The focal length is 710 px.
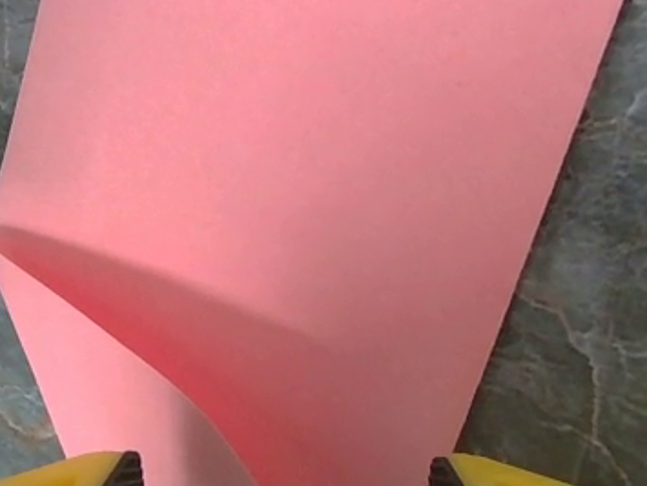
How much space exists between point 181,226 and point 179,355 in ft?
0.072

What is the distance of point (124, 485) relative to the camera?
0.279 feet

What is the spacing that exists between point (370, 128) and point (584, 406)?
0.048 meters

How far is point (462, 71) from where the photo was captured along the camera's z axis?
0.099m

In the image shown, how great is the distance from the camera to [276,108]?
0.111 metres

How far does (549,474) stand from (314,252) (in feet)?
0.147

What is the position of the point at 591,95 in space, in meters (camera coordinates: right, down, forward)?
(0.034, -0.019, 0.093)

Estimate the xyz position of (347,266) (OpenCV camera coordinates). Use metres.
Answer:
(0.003, 0.003, 0.107)

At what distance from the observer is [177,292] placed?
0.394 feet

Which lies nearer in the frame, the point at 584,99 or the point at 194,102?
the point at 584,99

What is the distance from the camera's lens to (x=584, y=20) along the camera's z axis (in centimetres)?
9.2

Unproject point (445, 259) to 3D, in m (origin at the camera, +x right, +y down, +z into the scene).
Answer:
(0.017, 0.002, 0.102)

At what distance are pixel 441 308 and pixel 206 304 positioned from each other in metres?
0.039

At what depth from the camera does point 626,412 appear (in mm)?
93

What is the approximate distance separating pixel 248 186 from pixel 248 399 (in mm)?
34

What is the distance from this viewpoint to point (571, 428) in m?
0.096

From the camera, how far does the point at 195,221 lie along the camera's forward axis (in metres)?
0.118

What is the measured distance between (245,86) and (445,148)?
1.35 inches

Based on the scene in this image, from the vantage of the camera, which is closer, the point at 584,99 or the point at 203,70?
the point at 584,99

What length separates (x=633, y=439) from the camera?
0.093m
